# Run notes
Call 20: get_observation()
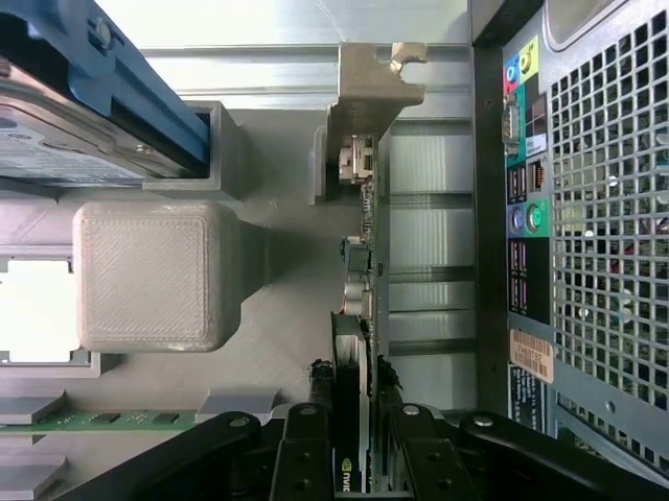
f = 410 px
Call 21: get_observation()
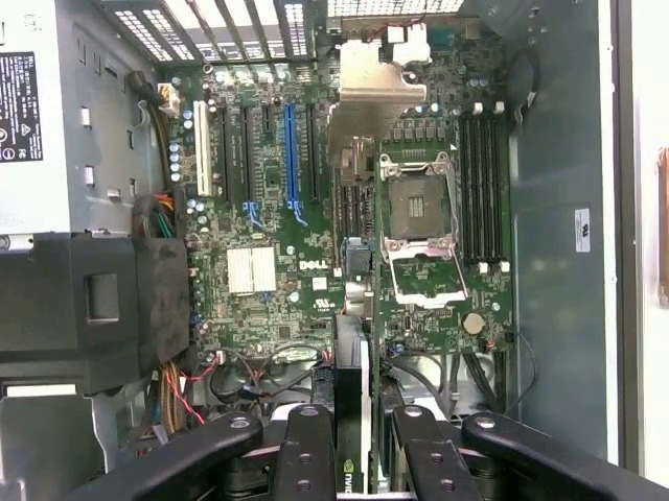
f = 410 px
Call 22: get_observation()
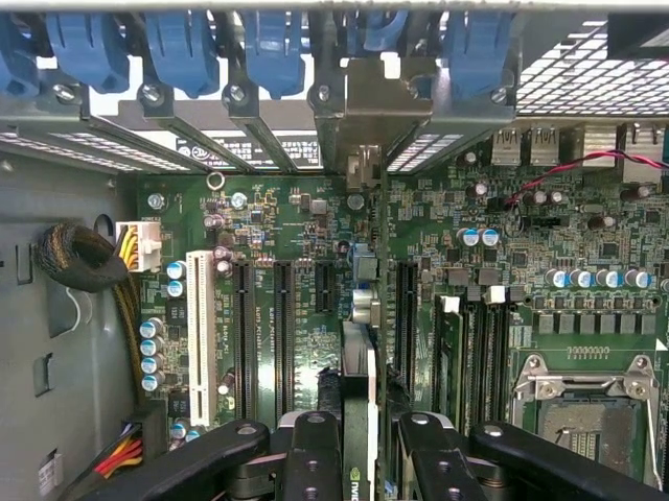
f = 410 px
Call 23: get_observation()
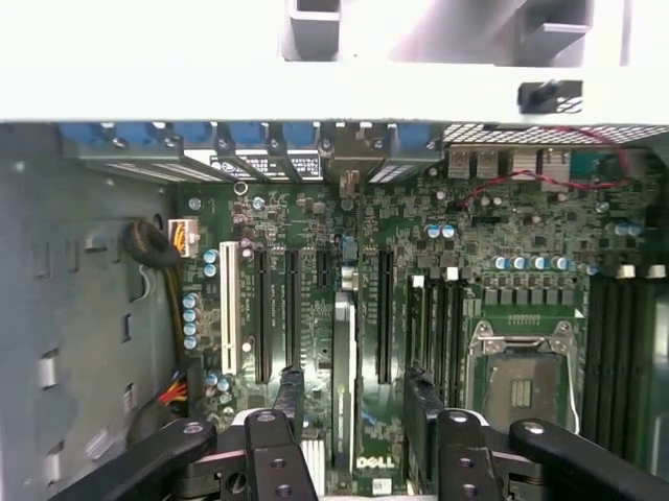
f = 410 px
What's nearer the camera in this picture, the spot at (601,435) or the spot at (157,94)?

the spot at (157,94)

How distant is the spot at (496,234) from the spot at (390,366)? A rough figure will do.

approx. 113 mm

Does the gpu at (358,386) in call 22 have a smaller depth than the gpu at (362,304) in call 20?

yes

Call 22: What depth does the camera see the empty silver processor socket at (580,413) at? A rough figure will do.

approx. 212 mm

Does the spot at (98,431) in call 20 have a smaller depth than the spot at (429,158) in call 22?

no

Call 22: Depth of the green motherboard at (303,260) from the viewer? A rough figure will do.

approx. 208 mm

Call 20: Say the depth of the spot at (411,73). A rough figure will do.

approx. 220 mm

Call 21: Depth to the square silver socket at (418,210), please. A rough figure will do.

approx. 391 mm

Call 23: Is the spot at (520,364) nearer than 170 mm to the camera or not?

no

